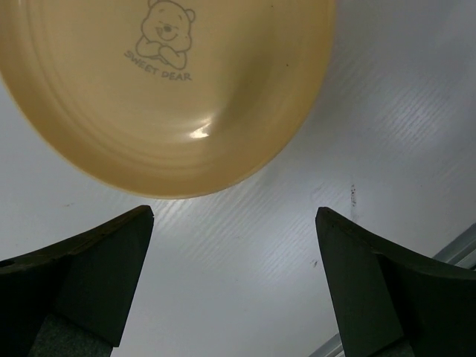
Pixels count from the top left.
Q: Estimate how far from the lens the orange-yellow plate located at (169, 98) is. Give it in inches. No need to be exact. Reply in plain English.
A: Roughly 8 inches.
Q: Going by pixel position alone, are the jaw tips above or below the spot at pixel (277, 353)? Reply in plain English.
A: The jaw tips appear above the spot at pixel (277, 353) in the picture.
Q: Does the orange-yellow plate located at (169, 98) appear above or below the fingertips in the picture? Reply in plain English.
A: In the picture, the orange-yellow plate located at (169, 98) is above the fingertips.
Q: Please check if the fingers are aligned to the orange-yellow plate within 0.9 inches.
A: no
